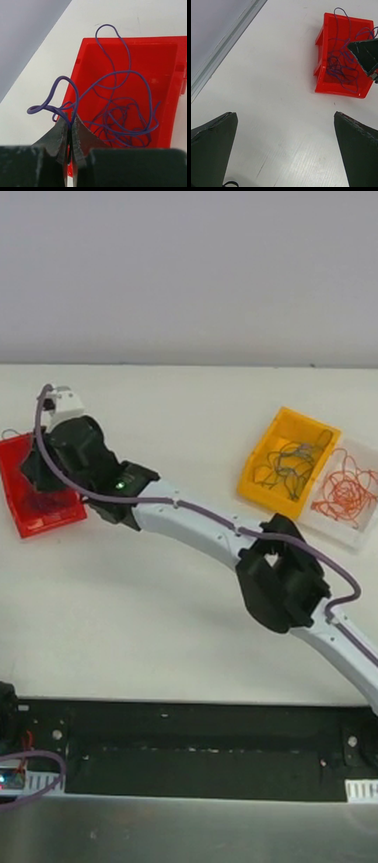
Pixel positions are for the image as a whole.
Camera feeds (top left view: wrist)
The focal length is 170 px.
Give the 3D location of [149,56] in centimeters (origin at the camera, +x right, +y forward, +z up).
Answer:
(6.2, 20.0, 4.2)

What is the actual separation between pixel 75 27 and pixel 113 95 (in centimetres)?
17.9

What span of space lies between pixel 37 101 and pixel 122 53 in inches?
7.71

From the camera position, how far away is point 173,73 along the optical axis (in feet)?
0.548

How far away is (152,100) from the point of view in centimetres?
24.1

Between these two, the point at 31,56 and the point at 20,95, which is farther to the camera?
the point at 31,56

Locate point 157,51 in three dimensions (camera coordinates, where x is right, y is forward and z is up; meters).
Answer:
(0.067, 0.189, 0.045)

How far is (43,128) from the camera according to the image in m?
0.298

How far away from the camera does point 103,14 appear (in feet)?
1.081

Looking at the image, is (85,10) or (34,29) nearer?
(85,10)

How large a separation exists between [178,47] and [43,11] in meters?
0.346

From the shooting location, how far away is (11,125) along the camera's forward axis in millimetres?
331

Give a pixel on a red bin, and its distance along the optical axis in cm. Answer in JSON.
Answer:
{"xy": [165, 54], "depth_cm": 18.9}

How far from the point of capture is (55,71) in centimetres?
33.0

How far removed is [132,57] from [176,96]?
0.236ft

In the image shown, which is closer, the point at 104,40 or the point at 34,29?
the point at 104,40

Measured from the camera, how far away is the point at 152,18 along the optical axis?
28.6cm

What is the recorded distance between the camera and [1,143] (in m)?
0.326
